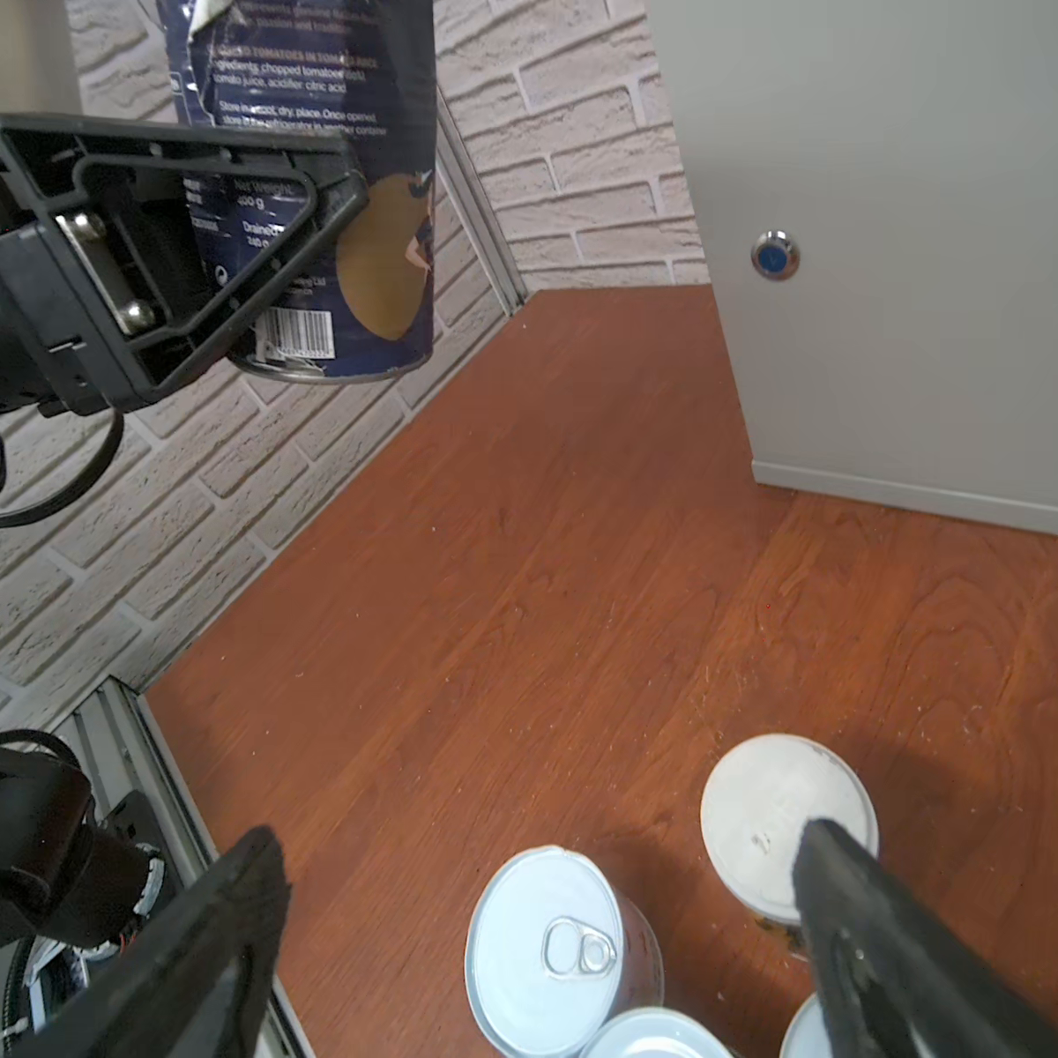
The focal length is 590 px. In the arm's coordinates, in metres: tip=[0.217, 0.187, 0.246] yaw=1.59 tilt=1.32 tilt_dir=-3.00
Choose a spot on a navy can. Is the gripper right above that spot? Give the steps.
Navy can: pixel (323, 68)
Where the gripper would land: below the picture
Error right in the picture ≈ -0.015 m
Error up in the picture ≈ 0.144 m
Picture right, in the arm's axes = (cos(yaw), sin(yaw)) = (cos(1.59), sin(1.59)) = (-0.019, 1.000)
Picture up, in the arm's axes = (-sin(yaw), cos(yaw)) = (-1.000, -0.019)
Move = error right × picture right + error up × picture up = -0.015 × (-0.019, 1.000) + 0.144 × (-1.000, -0.019) = (-0.144, -0.018) m
Target = tip + move = (0.217, 0.187) + (-0.144, -0.018) = (0.073, 0.169) m
Length of the move = √((-0.144)² + (-0.018)²) = 0.145 m
Lined up (within 0.02 m)? 0.145 ≥ 0.02, so no
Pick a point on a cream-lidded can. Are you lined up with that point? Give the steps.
Cream-lidded can: pixel (564, 953)
Where the gripper would land: below the picture
Error right in the picture ≈ -0.069 m
Error up in the picture ≈ 0.032 m
Picture right, in the arm's axes = (cos(yaw), sin(yaw)) = (cos(1.59), sin(1.59)) = (-0.019, 1.000)
Picture up, in the arm's axes = (-sin(yaw), cos(yaw)) = (-1.000, -0.019)
Move = error right × picture right + error up × picture up = -0.069 × (-0.019, 1.000) + 0.032 × (-1.000, -0.019) = (-0.031, -0.070) m
Target = tip + move = (0.217, 0.187) + (-0.031, -0.070) = (0.186, 0.117) m
Length of the move = √((-0.031)² + (-0.070)²) = 0.077 m
Lined up (within 0.02 m)? 0.077 ≥ 0.02, so no
